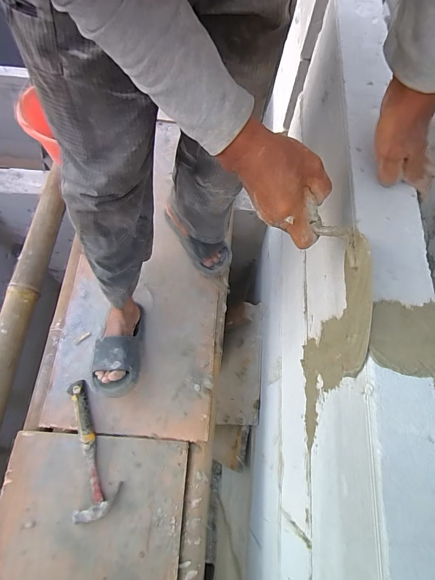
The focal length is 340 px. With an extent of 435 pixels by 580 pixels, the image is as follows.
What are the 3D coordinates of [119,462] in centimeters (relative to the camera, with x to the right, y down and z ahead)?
(-21.4, 37.8, 74.2)

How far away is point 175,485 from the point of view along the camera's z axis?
74.4 centimetres

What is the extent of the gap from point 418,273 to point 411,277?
0.01m

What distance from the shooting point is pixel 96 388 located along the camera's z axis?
0.71m

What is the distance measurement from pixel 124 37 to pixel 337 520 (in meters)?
0.50

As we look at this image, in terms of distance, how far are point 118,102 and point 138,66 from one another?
0.14 metres

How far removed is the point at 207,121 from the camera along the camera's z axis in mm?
322

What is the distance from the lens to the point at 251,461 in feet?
3.44

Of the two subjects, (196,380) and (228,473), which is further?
(228,473)

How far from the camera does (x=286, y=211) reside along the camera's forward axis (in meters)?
0.34

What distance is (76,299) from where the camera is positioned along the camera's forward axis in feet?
2.89

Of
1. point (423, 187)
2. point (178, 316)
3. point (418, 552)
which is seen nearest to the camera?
point (418, 552)

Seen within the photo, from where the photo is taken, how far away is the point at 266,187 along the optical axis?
341 millimetres

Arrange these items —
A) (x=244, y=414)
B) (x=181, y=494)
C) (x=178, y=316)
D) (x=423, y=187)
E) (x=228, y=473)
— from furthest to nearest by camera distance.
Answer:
(x=228, y=473), (x=244, y=414), (x=178, y=316), (x=181, y=494), (x=423, y=187)

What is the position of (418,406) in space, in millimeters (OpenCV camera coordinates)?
(180, 104, 303)

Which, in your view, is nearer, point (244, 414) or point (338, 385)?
point (338, 385)

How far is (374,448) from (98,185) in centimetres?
46.4

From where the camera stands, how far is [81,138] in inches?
17.51

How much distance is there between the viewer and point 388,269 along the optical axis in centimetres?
35.8

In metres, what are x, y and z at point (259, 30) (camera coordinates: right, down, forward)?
(0.048, -0.300, 0.390)

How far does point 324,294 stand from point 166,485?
0.57 m

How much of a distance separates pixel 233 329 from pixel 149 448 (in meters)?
0.53

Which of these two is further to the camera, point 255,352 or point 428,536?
point 255,352
